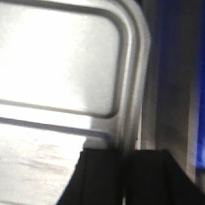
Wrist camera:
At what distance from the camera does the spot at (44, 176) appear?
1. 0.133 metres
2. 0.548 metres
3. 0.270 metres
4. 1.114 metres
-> 1. 0.133 metres
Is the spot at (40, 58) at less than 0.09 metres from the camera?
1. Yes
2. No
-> 2. No
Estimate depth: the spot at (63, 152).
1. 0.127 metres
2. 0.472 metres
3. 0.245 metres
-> 1. 0.127 metres
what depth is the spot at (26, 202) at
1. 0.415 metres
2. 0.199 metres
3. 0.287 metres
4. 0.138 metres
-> 4. 0.138 metres
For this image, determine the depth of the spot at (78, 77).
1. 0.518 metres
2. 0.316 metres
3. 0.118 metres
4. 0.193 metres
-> 3. 0.118 metres
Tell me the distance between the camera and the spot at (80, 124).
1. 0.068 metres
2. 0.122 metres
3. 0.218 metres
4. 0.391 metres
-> 2. 0.122 metres
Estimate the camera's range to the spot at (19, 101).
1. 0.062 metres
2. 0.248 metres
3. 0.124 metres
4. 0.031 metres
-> 3. 0.124 metres
